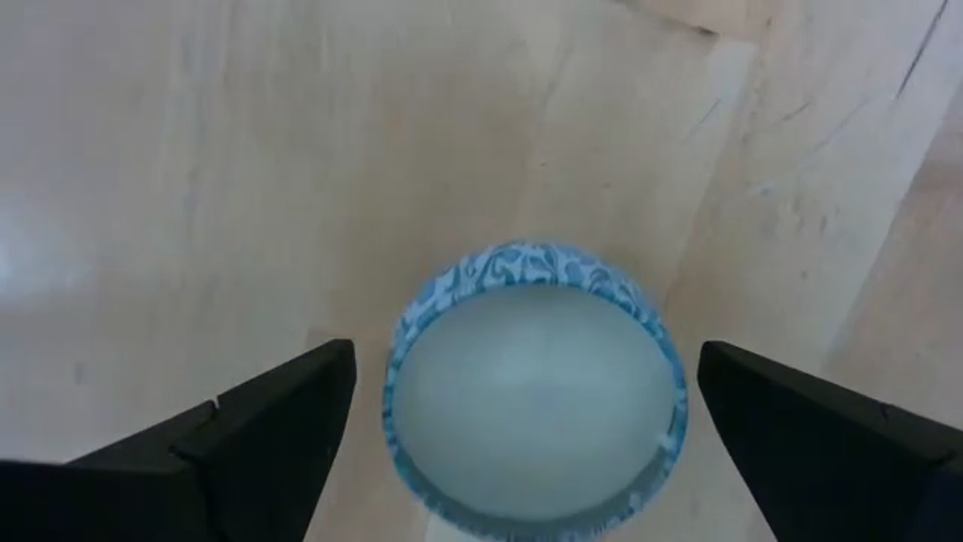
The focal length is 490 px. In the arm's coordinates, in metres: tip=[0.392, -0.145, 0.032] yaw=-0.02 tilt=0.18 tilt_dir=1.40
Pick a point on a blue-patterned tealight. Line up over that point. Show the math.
Blue-patterned tealight: pixel (530, 387)
Where the gripper would land: (530, 360)
Error right in the image: about -0.002 m
Error up in the image: about 0.000 m
Image right, in the arm's axes = (cos(yaw), sin(yaw)) = (cos(-0.02), sin(-0.02)) = (1.000, -0.020)
Image up, in the arm's axes = (-sin(yaw), cos(yaw)) = (0.020, 1.000)
Move = error right * image right + error up * image up = -0.002 * (1.000, -0.020) + 0.000 * (0.020, 1.000) = (-0.002, 0.000) m
Target = tip + move = (0.392, -0.145) + (-0.002, 0.000) = (0.390, -0.145) m
Length of the move = sqrt((-0.002)^2 + 0.000^2) = 0.002 m
Lined up to begin with (within 0.02 m)? 0.002 < 0.02, so yes
